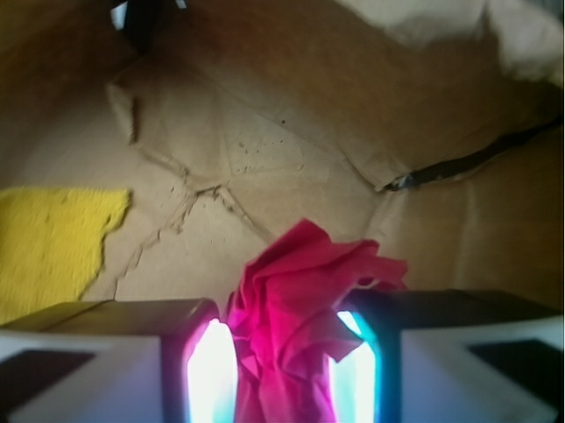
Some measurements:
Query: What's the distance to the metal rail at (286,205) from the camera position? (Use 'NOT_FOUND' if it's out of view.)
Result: NOT_FOUND
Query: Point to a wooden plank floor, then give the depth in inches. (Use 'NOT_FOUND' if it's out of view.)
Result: NOT_FOUND
